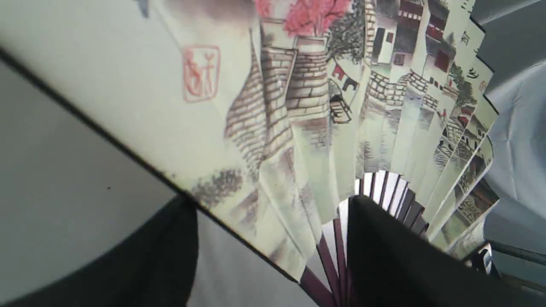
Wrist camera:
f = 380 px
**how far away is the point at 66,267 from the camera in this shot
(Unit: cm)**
Around 23 centimeters.

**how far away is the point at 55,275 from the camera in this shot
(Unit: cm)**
Around 22 centimeters.

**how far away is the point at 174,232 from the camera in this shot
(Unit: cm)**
Around 10 centimeters.

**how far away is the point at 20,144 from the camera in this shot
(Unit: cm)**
Around 19 centimeters.

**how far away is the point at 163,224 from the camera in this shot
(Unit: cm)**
Around 9 centimeters.

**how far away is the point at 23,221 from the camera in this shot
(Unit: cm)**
Around 20 centimeters.

